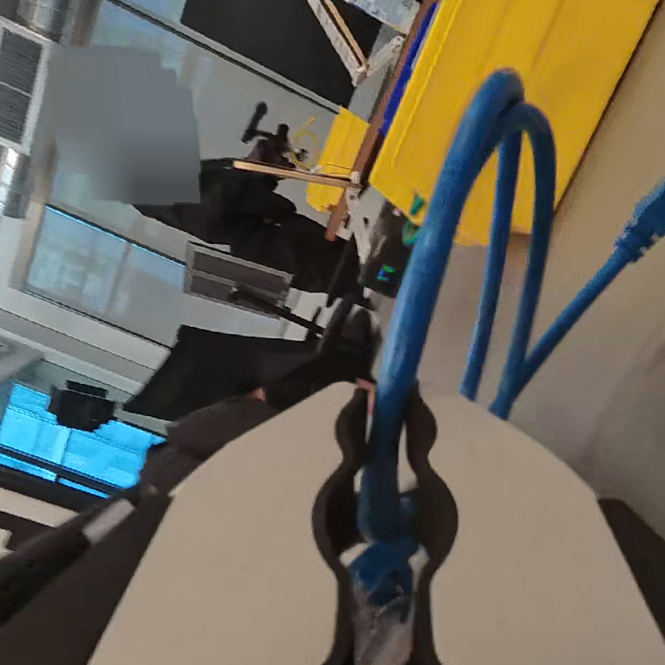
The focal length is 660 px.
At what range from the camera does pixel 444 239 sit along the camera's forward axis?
121 millimetres

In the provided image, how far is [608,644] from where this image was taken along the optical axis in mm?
66

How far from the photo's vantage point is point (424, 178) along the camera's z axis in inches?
15.40

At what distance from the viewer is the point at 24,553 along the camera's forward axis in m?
0.22

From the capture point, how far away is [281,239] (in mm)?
2405

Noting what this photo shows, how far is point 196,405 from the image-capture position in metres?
1.48

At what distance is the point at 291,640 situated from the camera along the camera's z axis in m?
0.07

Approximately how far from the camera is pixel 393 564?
0.503 feet
